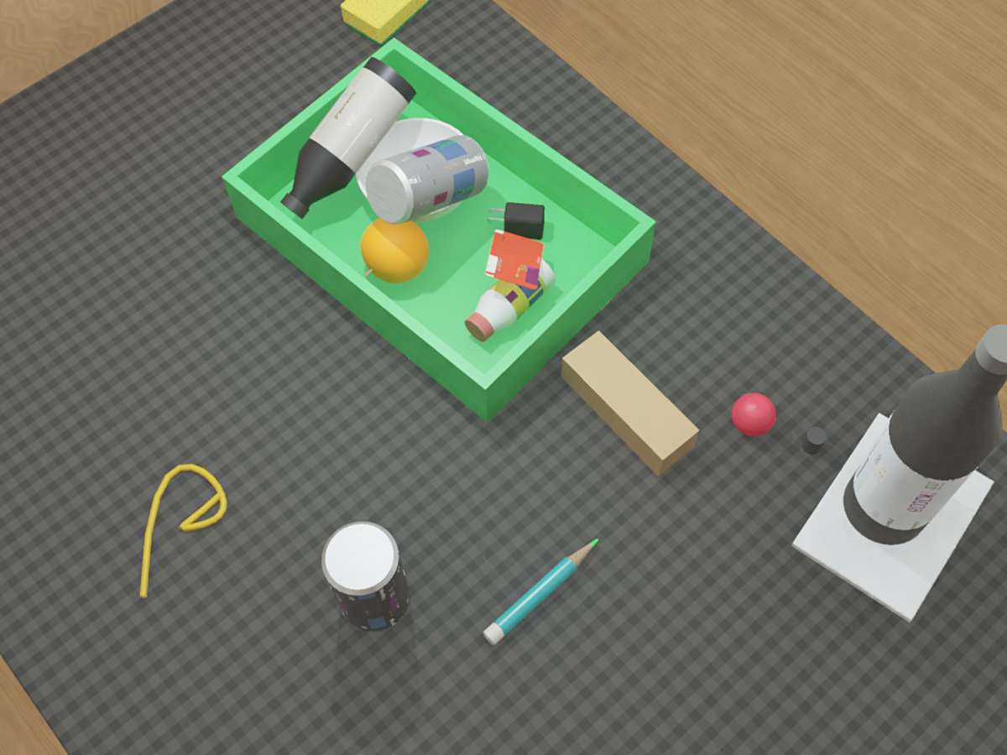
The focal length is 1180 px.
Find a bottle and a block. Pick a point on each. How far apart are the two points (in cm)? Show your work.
Bottle: pixel (506, 304), depth ~ 121.2 cm
Block: pixel (628, 403), depth ~ 116.1 cm
Difference in the image plane ~ 15.6 cm
Depth difference = 121.2 - 116.1 = 5.1 cm
Distance = sqrt(difference in the image plane**2 + depth difference**2) = sqrt(15.6**2 + 5.1**2) = 16.4 cm
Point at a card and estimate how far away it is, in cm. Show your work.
Position in the image: (514, 259)
Opposite edges: (490, 252), (539, 266)
Span in the image = sqrt((539 - 490)**2 + (266 - 252)**2) = 51 px
Real span ~ 5.3 cm
Depth = focal length * real span / span in the image = 1180 * 5.3 / 51 = 122.6 cm
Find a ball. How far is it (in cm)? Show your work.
Position in the image: (753, 414)
Opposite edges: (738, 399), (769, 429)
Span in the image = sqrt((769 - 738)**2 + (429 - 399)**2) = 43 px
Real span ~ 4.1 cm
Depth = focal length * real span / span in the image = 1180 * 4.1 / 43 = 112.5 cm
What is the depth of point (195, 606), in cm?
111.4
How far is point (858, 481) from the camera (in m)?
1.018
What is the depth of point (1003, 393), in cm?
209.5
